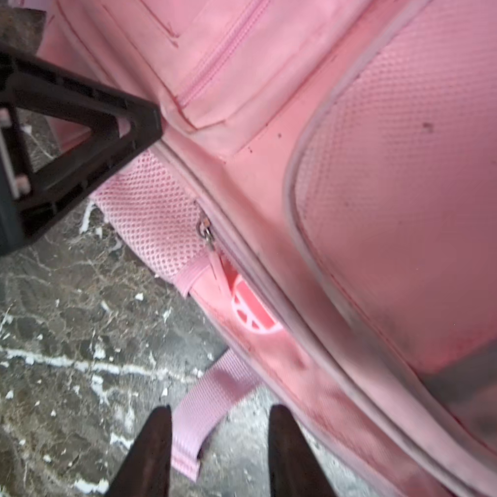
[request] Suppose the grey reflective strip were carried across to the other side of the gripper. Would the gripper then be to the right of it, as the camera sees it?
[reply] yes
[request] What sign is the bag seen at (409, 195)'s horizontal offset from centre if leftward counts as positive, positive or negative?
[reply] negative
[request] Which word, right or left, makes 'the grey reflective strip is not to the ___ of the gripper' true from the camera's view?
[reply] left
